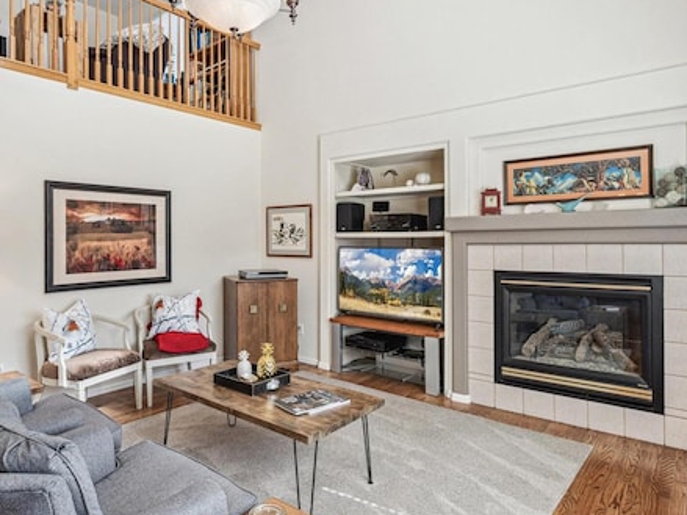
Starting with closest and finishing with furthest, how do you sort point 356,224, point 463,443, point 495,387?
point 463,443 → point 495,387 → point 356,224

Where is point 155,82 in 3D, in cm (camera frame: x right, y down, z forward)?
(-181, -168, 434)

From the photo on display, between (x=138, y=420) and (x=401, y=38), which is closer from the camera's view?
(x=138, y=420)

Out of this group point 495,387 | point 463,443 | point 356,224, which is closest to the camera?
point 463,443

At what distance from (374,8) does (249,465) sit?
3903 mm

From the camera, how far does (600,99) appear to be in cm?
333

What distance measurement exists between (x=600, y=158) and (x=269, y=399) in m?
2.71

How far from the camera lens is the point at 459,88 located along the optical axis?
12.8ft

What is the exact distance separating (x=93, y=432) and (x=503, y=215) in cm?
303

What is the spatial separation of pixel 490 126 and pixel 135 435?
3.40m

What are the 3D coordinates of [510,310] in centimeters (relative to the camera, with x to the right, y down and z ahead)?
(125, 40, 373)

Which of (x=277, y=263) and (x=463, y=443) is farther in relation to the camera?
(x=277, y=263)

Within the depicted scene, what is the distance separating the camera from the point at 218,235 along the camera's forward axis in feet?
15.7

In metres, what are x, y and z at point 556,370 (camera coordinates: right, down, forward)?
(1.48, 0.79, 3.52)

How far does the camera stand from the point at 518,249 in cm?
363

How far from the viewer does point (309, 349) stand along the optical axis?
4.92 metres

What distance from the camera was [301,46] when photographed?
4.82 m

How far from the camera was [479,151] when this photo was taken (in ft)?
12.6

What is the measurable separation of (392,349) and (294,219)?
5.35ft

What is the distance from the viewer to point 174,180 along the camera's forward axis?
4360 millimetres

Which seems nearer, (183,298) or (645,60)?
(645,60)

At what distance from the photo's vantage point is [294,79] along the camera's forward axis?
489 cm

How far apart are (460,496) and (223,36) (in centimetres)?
477
